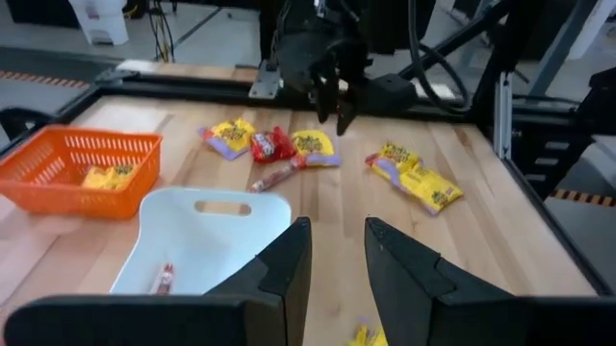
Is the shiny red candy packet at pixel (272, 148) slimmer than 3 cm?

Nope.

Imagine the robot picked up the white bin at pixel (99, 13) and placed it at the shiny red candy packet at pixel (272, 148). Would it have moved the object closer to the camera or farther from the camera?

Closer.

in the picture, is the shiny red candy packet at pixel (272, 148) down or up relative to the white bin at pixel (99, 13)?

Down.

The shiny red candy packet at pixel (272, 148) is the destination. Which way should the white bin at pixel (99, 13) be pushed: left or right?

Right.

